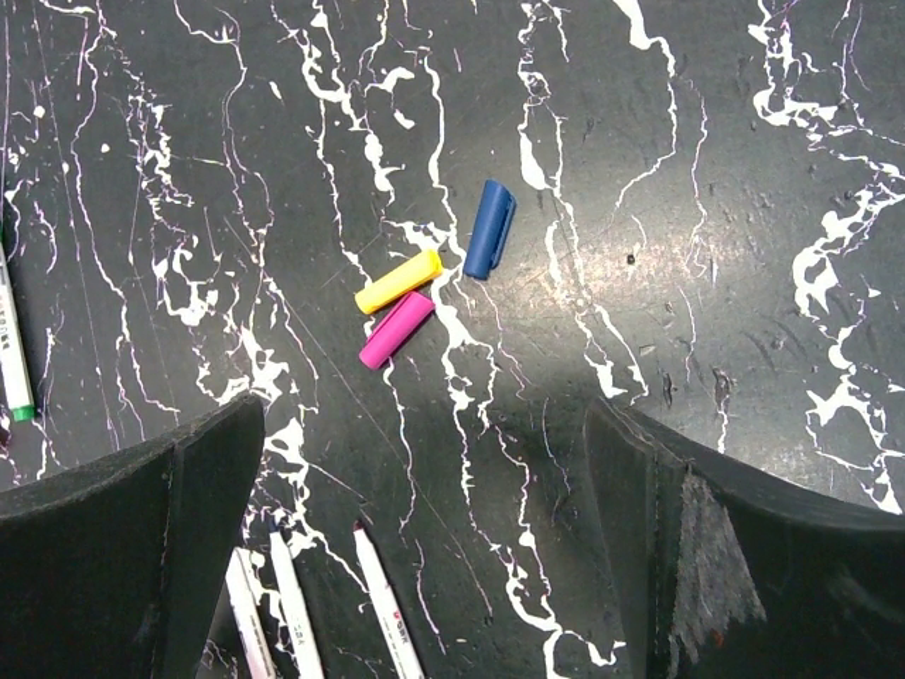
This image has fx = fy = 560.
Toward the thin white pen at pixel (x=385, y=601), the pink-purple cap at pixel (x=390, y=333) must move in the image in this vertical direction: down.
The correct sideways move for the gripper to line up with the thin white pen at pixel (x=385, y=601) is to the left.
The move from the pink-purple cap at pixel (x=390, y=333) to the yellow cap at pixel (x=426, y=265) in camera left/right, up/down and forward/back is 2 cm to the right, 3 cm up and 0 cm back.
For the blue cap at pixel (x=498, y=204) versus the pink-purple cap at pixel (x=390, y=333) in the camera frame, the vertical direction is up.
